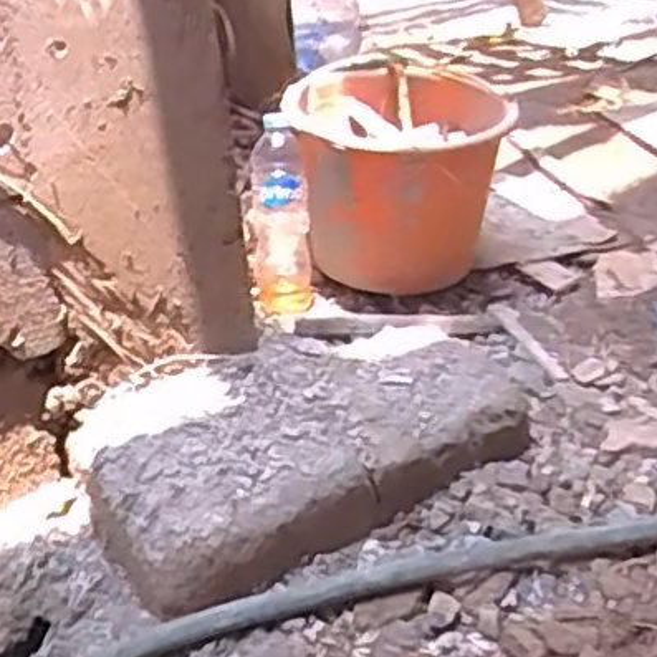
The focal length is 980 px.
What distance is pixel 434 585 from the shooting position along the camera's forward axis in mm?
874

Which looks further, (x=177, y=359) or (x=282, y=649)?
(x=177, y=359)

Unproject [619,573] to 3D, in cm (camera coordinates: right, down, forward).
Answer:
(25.2, 21.1, 86.9)

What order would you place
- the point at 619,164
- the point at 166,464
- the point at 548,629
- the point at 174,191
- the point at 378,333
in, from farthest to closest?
the point at 619,164 → the point at 378,333 → the point at 174,191 → the point at 166,464 → the point at 548,629

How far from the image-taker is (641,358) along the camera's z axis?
3.744ft

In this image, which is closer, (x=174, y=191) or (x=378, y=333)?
(x=174, y=191)

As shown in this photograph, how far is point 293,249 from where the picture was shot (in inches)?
49.54

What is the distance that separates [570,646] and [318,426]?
29.4 centimetres

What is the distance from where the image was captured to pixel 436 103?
1321mm

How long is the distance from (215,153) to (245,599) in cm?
42.5

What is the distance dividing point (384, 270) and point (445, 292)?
0.085 m

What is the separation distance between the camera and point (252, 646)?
834mm

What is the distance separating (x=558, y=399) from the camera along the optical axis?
1067mm

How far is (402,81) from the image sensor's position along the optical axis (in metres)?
1.363

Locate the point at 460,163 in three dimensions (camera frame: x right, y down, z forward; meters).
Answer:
(0.151, -0.189, 1.111)

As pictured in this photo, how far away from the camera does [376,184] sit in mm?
1167

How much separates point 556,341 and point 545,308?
0.288 feet

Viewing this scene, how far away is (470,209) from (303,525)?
1.507 feet

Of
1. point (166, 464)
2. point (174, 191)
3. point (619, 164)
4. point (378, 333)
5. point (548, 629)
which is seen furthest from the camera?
point (619, 164)

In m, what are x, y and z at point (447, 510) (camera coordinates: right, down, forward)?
(0.111, 0.170, 0.934)

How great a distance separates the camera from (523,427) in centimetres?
99.7

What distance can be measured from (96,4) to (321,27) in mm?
1520

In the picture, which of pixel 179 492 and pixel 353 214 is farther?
pixel 353 214
